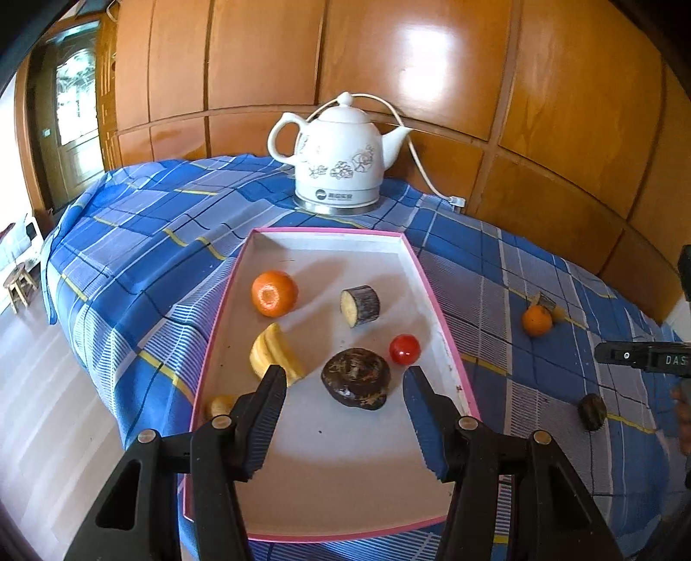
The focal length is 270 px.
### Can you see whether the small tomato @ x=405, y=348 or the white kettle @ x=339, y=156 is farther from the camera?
The white kettle lies farther out.

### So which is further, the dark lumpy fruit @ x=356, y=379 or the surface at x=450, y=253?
The surface at x=450, y=253, it's more distant.

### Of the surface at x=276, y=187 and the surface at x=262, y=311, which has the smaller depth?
The surface at x=262, y=311 is nearer the lens.

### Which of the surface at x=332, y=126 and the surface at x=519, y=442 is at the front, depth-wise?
Should be the surface at x=519, y=442.

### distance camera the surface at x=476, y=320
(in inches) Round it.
The depth is 11 inches.

